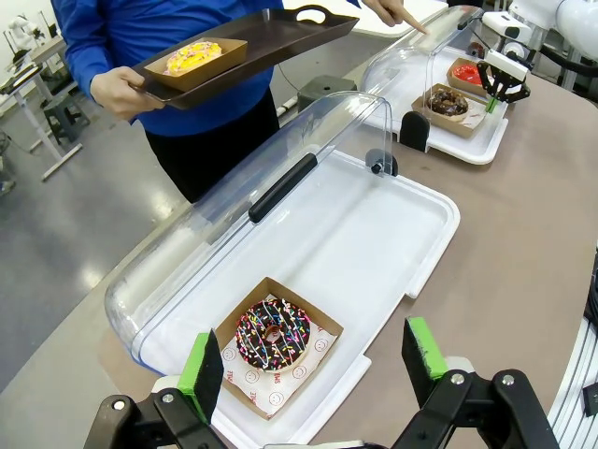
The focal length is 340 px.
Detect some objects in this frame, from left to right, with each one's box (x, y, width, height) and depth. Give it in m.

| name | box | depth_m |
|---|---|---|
| gray stool | [43, 92, 47, 52] | 2.512 |
| clear plastic cover | [106, 93, 287, 270] | 0.388 |
| white tray | [133, 152, 327, 297] | 0.499 |
| brown cardboard box | [216, 278, 127, 141] | 0.421 |
| chocolate frosted donut | [235, 297, 75, 74] | 0.394 |
| gray stool | [298, 75, 59, 36] | 1.680 |
| clear plastic cover | [361, 6, 145, 158] | 0.532 |
| white tray | [368, 49, 140, 116] | 0.569 |
| brown cardboard box | [411, 83, 77, 55] | 0.597 |
| chocolate frosted donut | [428, 88, 41, 29] | 0.629 |
| brown cardboard box | [447, 58, 40, 40] | 0.696 |
| red frosted donut | [453, 64, 29, 22] | 0.695 |

